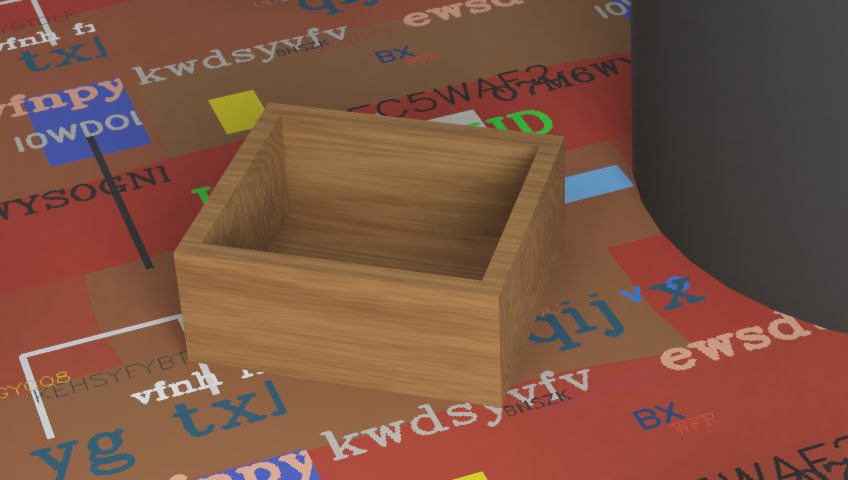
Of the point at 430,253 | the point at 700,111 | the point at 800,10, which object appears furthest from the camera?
the point at 430,253

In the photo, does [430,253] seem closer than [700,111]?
No

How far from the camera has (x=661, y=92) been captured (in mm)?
613

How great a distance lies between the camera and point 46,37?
0.758 meters

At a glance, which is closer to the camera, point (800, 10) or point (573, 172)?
point (800, 10)

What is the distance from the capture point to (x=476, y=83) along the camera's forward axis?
72.0 cm

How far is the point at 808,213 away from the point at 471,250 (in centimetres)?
10.7

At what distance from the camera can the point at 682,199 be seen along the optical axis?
24.51 inches

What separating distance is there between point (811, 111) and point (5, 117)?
0.290 m

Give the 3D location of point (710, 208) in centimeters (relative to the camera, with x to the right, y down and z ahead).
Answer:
(8.4, -0.9, 61.1)

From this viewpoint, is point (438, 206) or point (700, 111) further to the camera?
point (438, 206)

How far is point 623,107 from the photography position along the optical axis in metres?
0.703

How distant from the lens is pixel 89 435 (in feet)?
1.894

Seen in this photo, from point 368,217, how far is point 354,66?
0.099 metres

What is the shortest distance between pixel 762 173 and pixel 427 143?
10.3 centimetres

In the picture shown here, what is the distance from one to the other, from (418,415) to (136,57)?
22.5 cm

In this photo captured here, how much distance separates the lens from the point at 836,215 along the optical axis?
0.577m

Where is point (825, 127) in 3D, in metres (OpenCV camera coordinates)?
(0.108, -0.030, 0.563)

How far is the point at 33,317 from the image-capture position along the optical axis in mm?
622

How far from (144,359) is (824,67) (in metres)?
0.209

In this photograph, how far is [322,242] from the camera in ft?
2.106

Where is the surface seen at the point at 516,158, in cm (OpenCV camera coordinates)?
(2.7, -2.4, 62.1)

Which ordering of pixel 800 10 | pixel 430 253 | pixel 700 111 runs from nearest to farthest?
1. pixel 800 10
2. pixel 700 111
3. pixel 430 253
